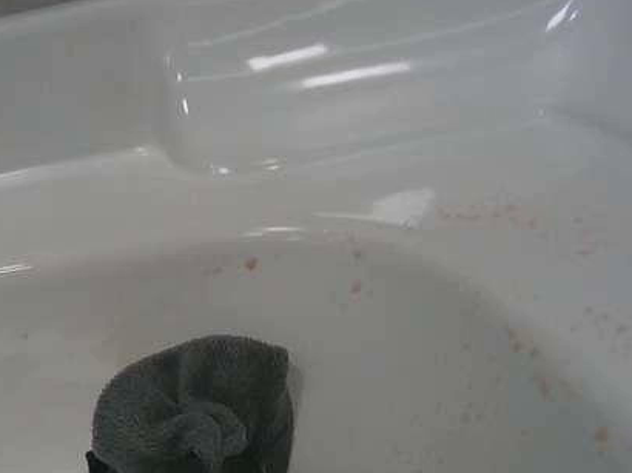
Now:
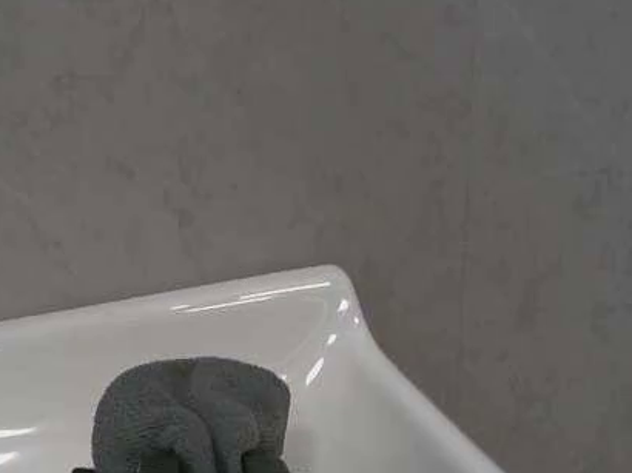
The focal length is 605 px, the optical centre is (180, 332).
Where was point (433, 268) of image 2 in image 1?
out of view
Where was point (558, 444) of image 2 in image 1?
out of view
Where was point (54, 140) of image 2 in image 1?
out of view
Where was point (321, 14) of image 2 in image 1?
out of view
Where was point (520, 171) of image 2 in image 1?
out of view
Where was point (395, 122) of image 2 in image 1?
out of view
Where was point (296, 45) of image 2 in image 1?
out of view
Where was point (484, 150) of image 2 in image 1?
out of view
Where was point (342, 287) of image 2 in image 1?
out of view
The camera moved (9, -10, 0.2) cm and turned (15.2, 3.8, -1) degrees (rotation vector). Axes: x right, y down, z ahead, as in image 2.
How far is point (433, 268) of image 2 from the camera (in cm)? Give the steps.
In image 1: out of view, so can't triangulate
Depth by eye ≈ 34.1 cm
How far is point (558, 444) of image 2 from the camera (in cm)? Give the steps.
In image 1: out of view, so can't triangulate
Depth by eye ≈ 40.8 cm
